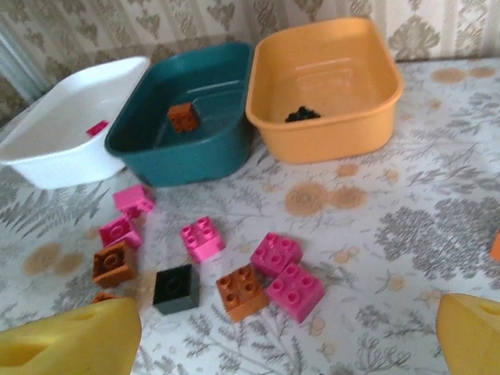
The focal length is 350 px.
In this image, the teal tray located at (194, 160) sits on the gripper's left.
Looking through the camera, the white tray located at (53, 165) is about 40.8cm away.
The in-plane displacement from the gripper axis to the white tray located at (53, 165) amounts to 27.6cm to the left and 8.3cm down.
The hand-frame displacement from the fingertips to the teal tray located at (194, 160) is 9.4cm to the left, 6.0cm down and 26.9cm forward.
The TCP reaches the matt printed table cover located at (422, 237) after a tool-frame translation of 11.7cm to the right, 9.2cm down and 17.1cm forward.
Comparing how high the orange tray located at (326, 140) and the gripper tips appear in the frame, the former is higher.
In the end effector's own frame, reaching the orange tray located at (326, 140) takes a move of 4.3cm to the right, 3.6cm down and 26.3cm forward.
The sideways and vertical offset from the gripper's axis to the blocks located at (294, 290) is 0.7cm to the right and 10.8cm down.
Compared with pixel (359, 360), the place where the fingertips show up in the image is higher.
